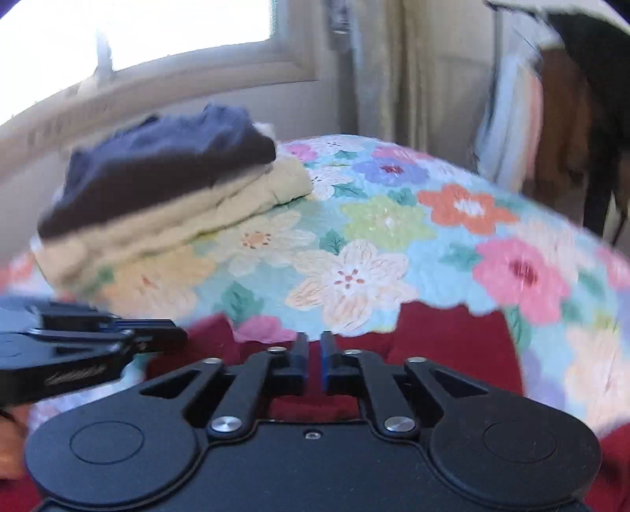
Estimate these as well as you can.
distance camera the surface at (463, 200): 0.47 m
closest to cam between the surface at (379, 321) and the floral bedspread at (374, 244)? the surface at (379, 321)
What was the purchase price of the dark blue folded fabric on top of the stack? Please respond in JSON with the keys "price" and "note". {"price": null, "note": "The purchase price cannot be determined from the photo."}
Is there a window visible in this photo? Yes, a window is visible in the upper left of the photo.
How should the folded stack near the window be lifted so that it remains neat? Support it from underneath, keeping it level.
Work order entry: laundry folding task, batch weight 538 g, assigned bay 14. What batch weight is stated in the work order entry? 538 g
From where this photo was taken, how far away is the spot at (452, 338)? 0.24 m
